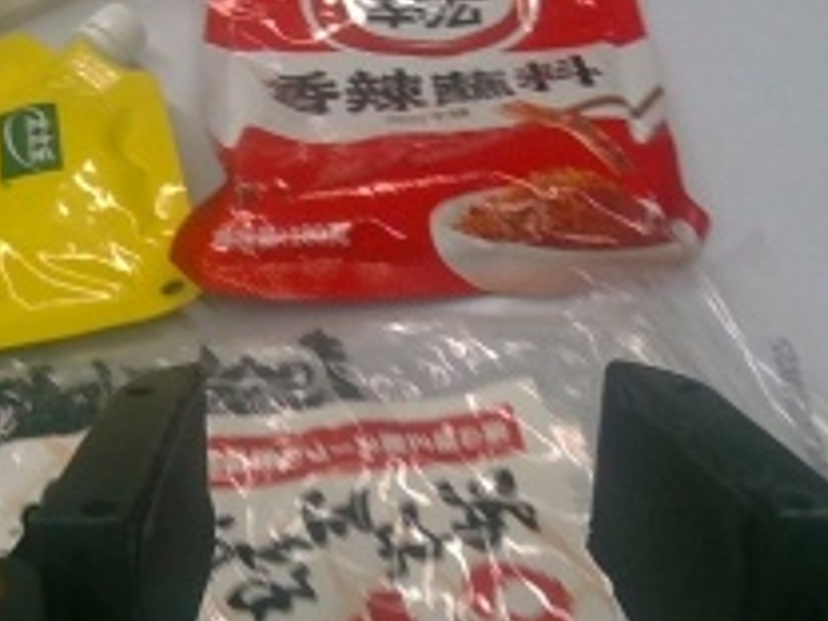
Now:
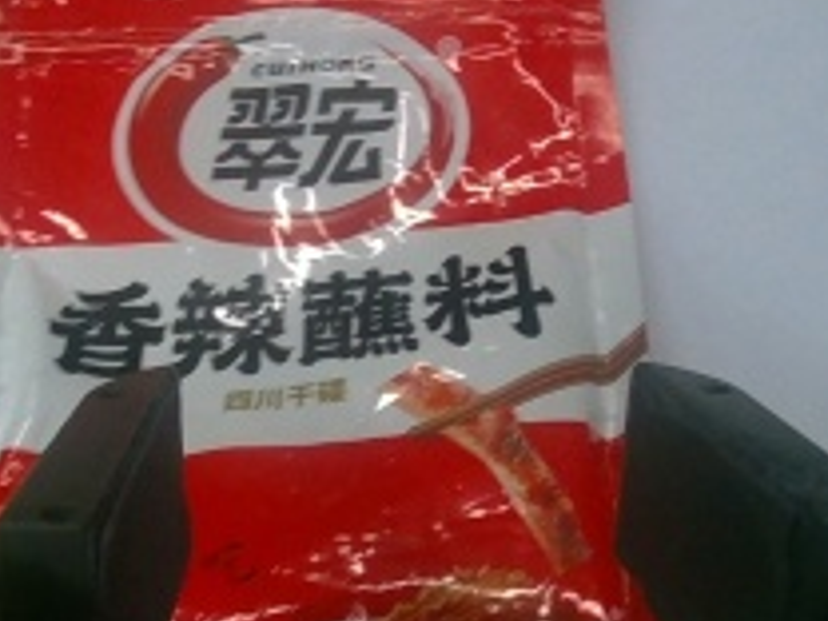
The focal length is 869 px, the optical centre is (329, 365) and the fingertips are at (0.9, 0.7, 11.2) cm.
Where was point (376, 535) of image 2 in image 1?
[495, 161]
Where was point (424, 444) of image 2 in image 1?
[524, 127]
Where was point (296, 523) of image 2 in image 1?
[441, 158]
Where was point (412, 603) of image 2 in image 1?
[527, 182]
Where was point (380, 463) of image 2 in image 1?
[495, 135]
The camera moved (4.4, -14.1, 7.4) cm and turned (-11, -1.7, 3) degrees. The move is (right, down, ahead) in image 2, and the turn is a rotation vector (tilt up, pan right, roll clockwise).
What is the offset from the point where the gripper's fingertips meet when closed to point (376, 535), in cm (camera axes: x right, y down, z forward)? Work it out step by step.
Same point in image 1: (495, 161)
Lens distortion: small
Without the rotation = (495, 161) rotated by (11, 1.7, -3) degrees = (518, -38)
Disparity in y = -38 - 535 = -573 px
Pixels from centre = -38 - 365 = -403 px
Depth = (focal length * move down - pixels from centre * move ahead) / disparity = (869 * (-14.1) - (-403) * 7.4) / (-573) = (-12252.9 - (-2982.2)) / (-573) = -9270.7 / (-573) = 16.2 cm
Right of the camera = (x - centre x) * depth / focal length = (376 - 329) * 16.2 / 869 = 0.9 cm
Down from the camera = (y - centre y) * depth / focal length = (535 - 365) * 16.2 / 869 = 3.2 cm
From the fingertips = (right, down, depth) - fingertips = (0.9, 3.2, 16.2) - (0.9, 0.7, 11.2) = (0.0, 2.5, 5.0) cm
Is that point where the fingertips would close? no
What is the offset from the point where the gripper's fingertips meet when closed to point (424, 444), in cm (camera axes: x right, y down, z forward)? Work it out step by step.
Same point in image 1: (524, 127)
Lens distortion: small
Without the rotation = (524, 127) rotated by (11, 1.7, -3) degrees = (549, -79)
Disparity in y = -79 - 444 = -523 px
Pixels from centre = -79 - 365 = -444 px
Depth = (focal length * move down - pixels from centre * move ahead) / disparity = (869 * (-14.1) - (-444) * 7.4) / (-523) = (-12252.9 - (-3285.6)) / (-523) = -8967.3 / (-523) = 17.1 cm
Right of the camera = (x - centre x) * depth / focal length = (424 - 329) * 17.1 / 869 = 1.9 cm
Down from the camera = (y - centre y) * depth / focal length = (444 - 365) * 17.1 / 869 = 1.6 cm
From the fingertips = (right, down, depth) - fingertips = (1.9, 1.6, 17.1) - (0.9, 0.7, 11.2) = (1.0, 0.9, 5.9) cm
Is that point where the fingertips would close? no
